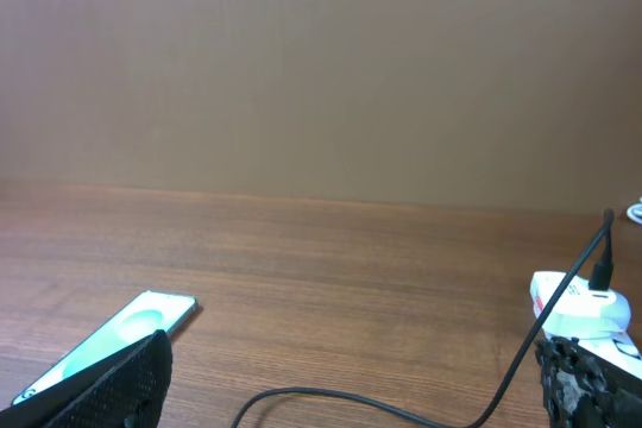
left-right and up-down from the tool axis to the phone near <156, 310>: 20.3 cm left / 17.7 cm down
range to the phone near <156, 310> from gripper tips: 35.7 cm
